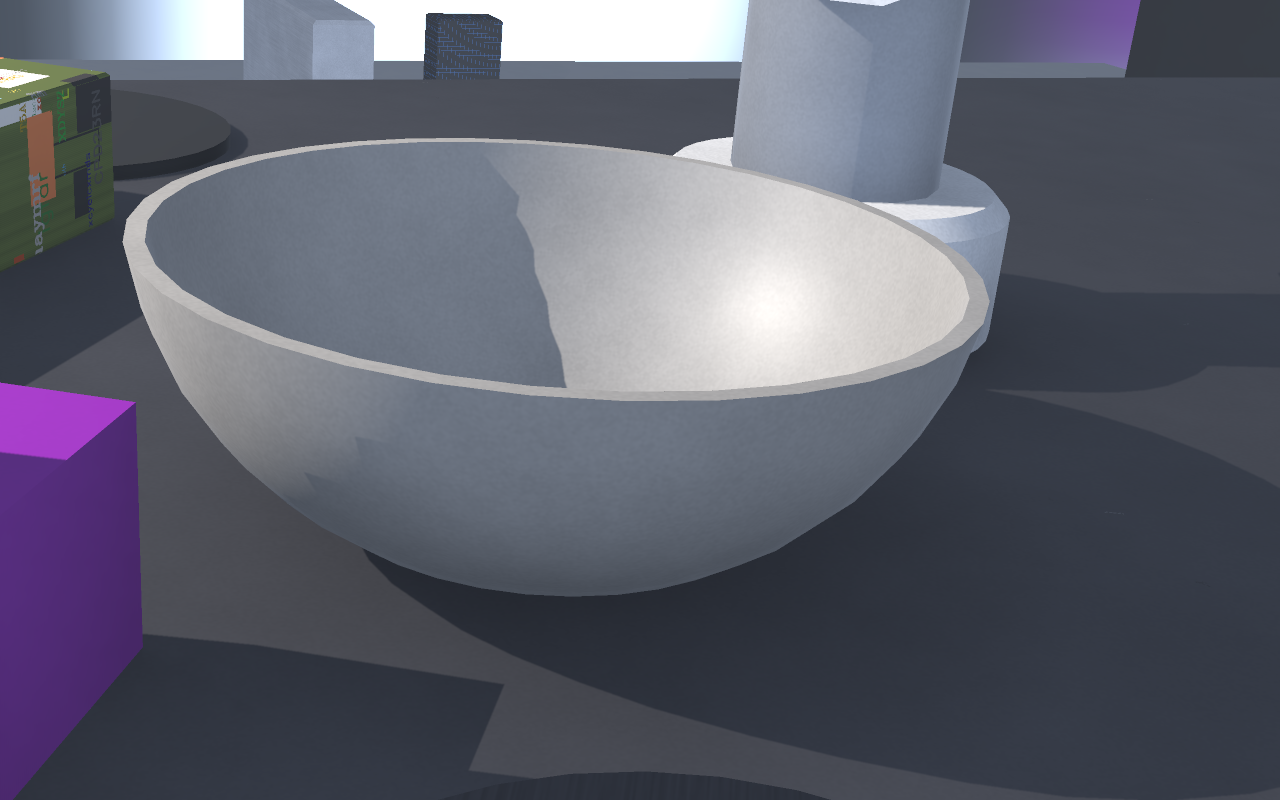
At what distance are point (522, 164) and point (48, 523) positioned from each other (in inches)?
5.65

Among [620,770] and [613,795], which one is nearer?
[613,795]

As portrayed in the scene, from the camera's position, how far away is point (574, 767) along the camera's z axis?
19.8 centimetres

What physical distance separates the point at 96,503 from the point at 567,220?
0.436 feet

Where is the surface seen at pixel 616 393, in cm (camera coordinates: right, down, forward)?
(-0.3, -0.1, 18.9)

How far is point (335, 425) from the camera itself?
19.6cm

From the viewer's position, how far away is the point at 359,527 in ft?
0.700

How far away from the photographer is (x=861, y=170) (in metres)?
0.332

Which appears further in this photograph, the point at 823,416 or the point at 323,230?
the point at 323,230

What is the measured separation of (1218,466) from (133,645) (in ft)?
0.677

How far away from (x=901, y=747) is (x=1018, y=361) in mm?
165

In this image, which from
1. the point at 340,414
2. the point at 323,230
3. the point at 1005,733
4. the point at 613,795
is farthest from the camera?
the point at 323,230

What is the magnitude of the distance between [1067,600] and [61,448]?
0.502 ft

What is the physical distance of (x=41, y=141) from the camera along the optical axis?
1.161ft

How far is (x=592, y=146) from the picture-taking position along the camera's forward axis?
307 millimetres

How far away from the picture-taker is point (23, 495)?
0.175m

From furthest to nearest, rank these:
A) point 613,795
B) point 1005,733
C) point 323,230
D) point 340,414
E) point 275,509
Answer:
1. point 323,230
2. point 275,509
3. point 1005,733
4. point 340,414
5. point 613,795

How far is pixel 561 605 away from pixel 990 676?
6.3 centimetres

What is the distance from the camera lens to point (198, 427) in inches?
11.12

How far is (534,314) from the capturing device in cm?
30.3

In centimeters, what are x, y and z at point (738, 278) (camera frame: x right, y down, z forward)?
(1.9, -2.3, 29.8)

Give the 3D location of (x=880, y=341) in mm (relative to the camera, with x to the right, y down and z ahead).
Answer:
(41, -10, 270)
